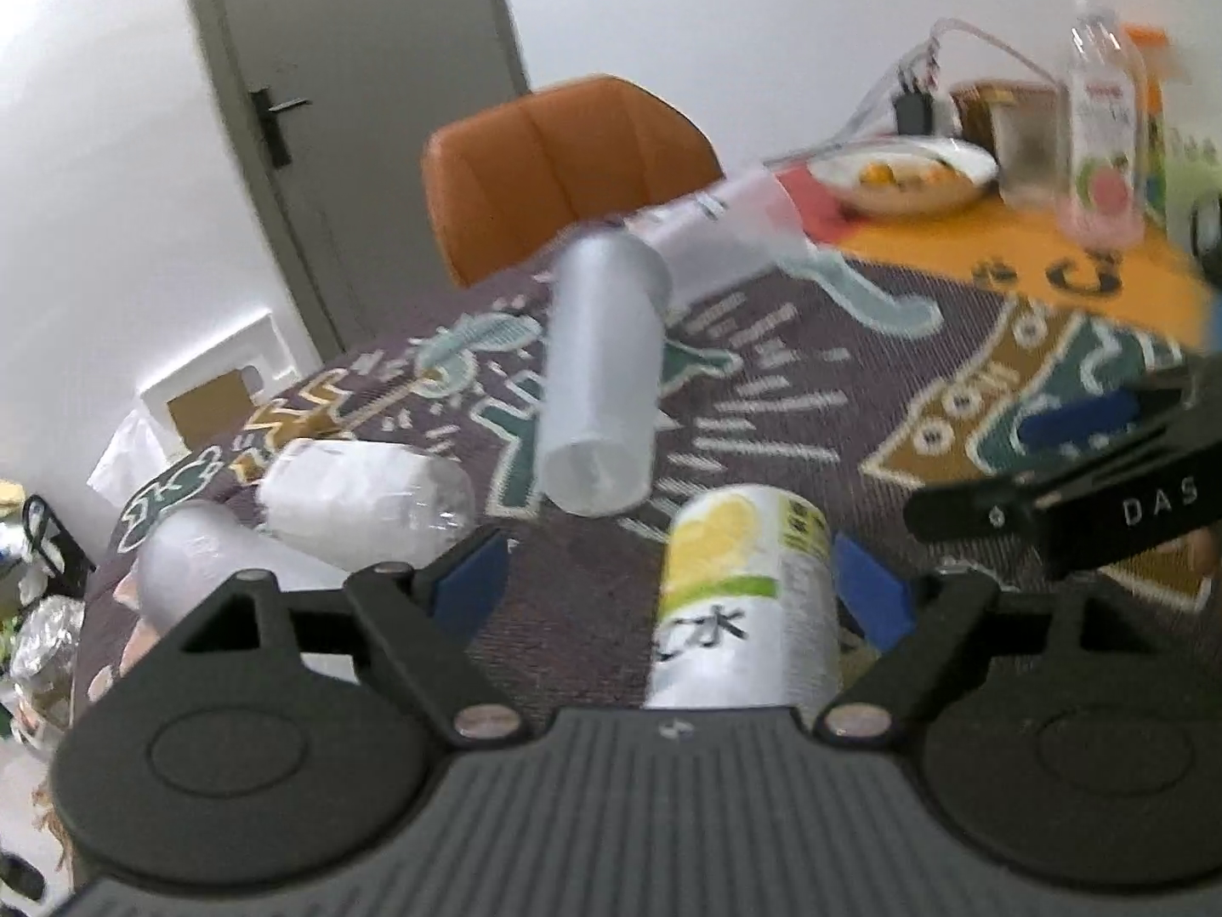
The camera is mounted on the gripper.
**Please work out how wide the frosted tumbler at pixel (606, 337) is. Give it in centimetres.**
6.1

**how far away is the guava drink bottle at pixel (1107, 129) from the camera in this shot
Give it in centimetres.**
39.3

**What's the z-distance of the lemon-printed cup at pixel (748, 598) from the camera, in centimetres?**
17.8

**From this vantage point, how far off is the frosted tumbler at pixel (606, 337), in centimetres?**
34.0

